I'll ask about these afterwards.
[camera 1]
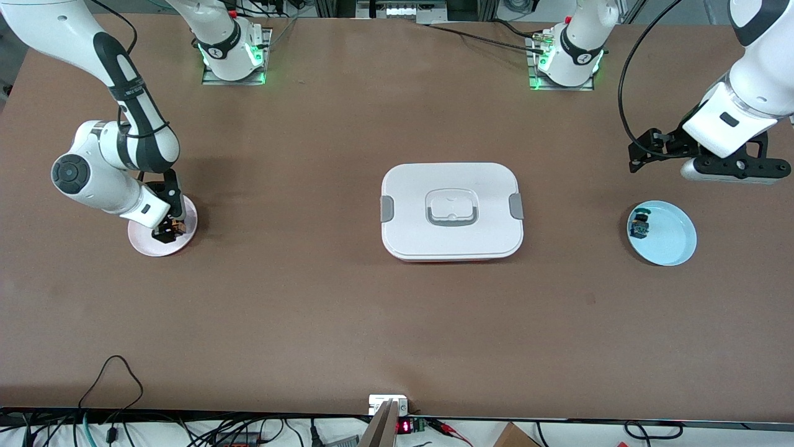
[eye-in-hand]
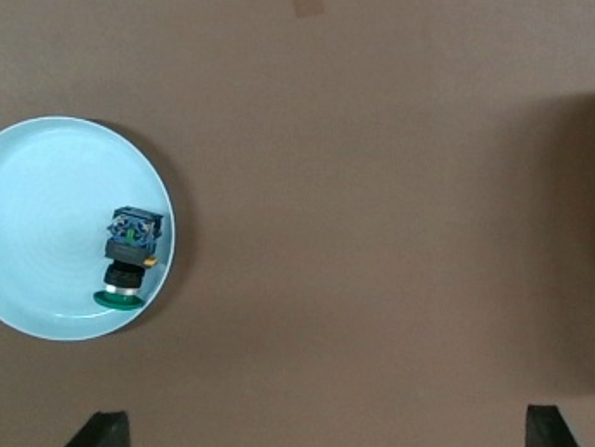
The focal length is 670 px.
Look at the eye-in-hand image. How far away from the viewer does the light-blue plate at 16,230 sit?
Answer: 59.2cm
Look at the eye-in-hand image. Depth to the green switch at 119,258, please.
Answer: 54.8cm
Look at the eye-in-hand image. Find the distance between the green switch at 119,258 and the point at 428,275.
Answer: 24.8cm
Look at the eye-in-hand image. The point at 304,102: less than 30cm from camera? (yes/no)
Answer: no
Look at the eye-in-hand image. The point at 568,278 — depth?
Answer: 53.8cm
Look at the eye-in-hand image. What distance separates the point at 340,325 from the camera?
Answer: 57.1cm
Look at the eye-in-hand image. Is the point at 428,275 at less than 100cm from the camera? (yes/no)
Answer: yes
